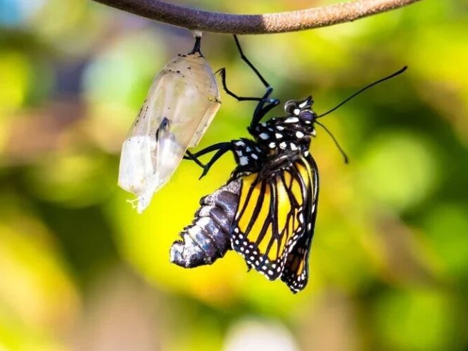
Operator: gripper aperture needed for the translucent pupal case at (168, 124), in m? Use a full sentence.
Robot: A grasp on the translucent pupal case at (168, 124) requires a jaw opening of about 0.010 m.
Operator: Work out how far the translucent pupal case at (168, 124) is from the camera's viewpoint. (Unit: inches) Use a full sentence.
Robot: From where the picture was taken, the translucent pupal case at (168, 124) is about 6.3 in away.
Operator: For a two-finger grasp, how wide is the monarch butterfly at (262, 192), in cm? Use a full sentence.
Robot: The monarch butterfly at (262, 192) has a width of 2.4 cm.
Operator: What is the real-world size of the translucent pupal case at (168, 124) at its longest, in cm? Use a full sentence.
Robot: From one end to the other, the translucent pupal case at (168, 124) is roughly 2.6 cm.
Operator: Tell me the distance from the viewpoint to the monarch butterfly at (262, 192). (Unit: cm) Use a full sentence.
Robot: From the viewpoint of this photo, the monarch butterfly at (262, 192) is 18.7 cm away.
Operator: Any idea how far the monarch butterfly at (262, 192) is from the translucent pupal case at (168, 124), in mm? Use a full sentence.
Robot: The monarch butterfly at (262, 192) and the translucent pupal case at (168, 124) are 31 mm apart.
